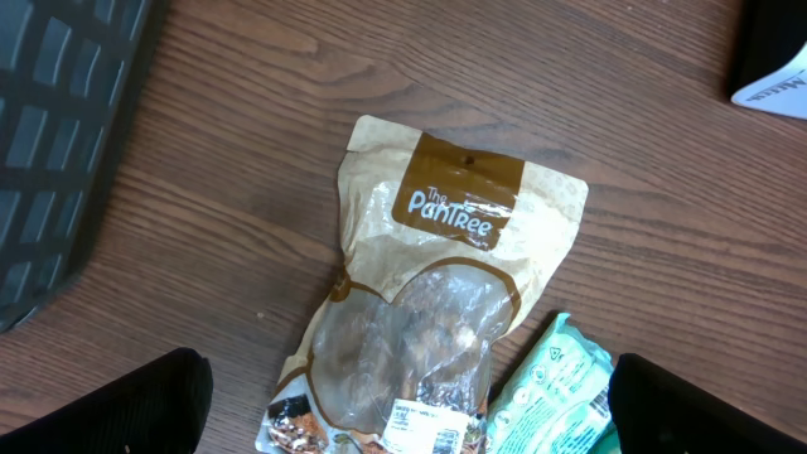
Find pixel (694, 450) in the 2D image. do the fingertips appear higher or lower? Higher.
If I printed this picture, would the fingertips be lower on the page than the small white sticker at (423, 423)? No.
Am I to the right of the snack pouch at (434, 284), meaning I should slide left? No.
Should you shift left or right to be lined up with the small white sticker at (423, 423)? Right.
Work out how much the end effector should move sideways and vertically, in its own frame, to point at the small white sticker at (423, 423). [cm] Right 1.2 cm; down 14.4 cm.
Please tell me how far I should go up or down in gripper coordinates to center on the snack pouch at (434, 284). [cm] Down 6.7 cm.
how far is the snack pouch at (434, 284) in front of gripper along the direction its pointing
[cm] 13.7 cm.
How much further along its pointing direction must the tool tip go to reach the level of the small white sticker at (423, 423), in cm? 10.0 cm.
